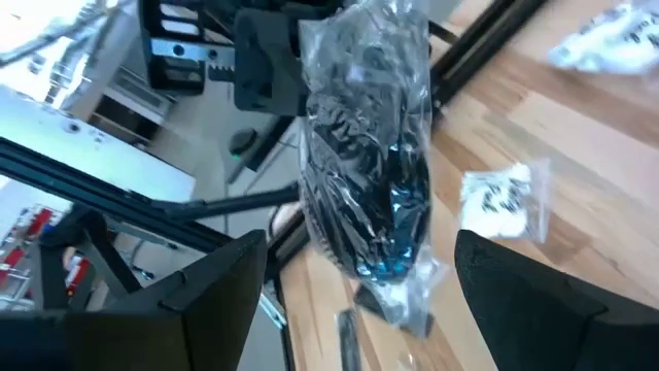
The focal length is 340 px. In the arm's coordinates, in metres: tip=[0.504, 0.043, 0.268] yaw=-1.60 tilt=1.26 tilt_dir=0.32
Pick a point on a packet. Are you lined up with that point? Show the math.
Packet: at (372, 155)
Where the gripper would land if it went straight down: below the picture
Offset right in the picture ≈ 0.009 m
Offset up in the picture ≈ 0.036 m
Picture right, in the arm's axes = (cos(yaw), sin(yaw)) = (cos(-1.60), sin(-1.60)) = (-0.029, -1.000)
Picture up, in the arm's axes = (-sin(yaw), cos(yaw)) = (1.000, -0.029)
Move = offset right × picture right + offset up × picture up = 0.009 × (-0.029, -1.000) + 0.036 × (1.000, -0.029) = (0.036, -0.010) m
New position = tip + move = (0.504, 0.043) + (0.036, -0.010) = (0.540, 0.033) m
Distance to move = √(0.036² + (-0.010)²) = 0.037 m
Lined up (within 0.02 m)? 0.037 ≥ 0.02, so no
